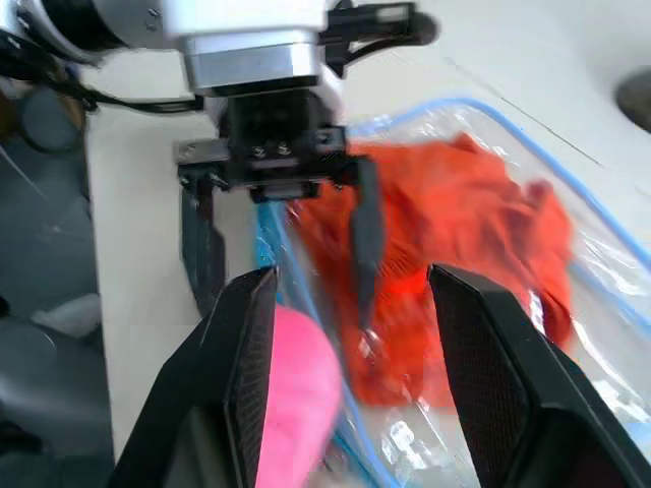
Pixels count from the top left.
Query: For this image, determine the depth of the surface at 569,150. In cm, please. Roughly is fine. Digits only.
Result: 33
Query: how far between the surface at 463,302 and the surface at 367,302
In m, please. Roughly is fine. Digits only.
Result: 0.09
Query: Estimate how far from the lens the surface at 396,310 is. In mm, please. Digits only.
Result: 208
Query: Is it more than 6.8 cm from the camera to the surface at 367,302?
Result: Yes.
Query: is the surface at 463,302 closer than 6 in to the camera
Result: Yes.
